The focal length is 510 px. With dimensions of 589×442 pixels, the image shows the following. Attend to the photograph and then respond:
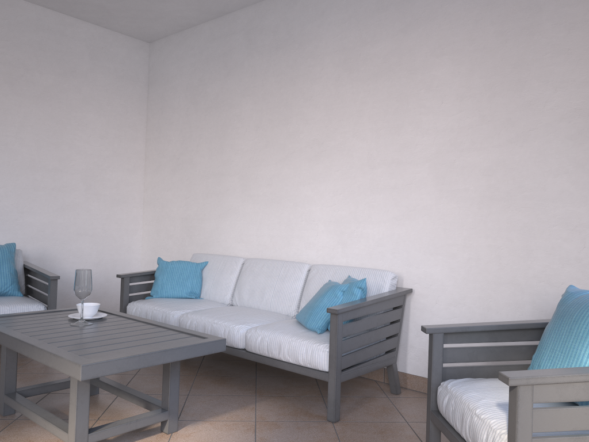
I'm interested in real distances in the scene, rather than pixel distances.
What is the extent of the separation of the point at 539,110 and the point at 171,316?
2.69m

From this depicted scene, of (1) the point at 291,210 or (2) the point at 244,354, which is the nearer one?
(2) the point at 244,354

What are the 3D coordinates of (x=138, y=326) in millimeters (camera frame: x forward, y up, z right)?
(2653, -549, -809)

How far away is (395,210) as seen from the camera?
3381 mm

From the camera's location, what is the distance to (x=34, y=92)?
14.8 feet

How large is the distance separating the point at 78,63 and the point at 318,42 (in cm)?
240

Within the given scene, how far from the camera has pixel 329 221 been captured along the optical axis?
3735mm

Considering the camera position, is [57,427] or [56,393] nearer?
[57,427]

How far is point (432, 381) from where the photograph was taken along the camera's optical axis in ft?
7.20

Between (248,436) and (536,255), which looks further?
(536,255)

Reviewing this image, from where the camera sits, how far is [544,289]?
9.08ft

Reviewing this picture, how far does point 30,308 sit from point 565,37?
12.6 feet

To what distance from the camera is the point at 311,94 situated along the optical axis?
389 cm

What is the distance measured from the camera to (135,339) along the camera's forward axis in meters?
2.35

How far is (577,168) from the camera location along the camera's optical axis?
8.79 ft

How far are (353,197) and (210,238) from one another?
1.58 metres

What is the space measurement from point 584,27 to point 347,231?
6.05 feet

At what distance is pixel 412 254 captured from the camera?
3290 mm

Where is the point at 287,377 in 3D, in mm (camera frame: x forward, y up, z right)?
(3435, -1056, -48)

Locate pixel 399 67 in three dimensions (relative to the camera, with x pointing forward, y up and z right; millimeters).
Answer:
(3397, 1021, 699)

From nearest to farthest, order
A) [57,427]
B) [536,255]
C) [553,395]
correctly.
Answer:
[553,395], [57,427], [536,255]

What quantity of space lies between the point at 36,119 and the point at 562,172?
4.17 meters

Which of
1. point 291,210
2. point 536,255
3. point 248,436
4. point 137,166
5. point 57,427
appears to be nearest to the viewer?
point 57,427
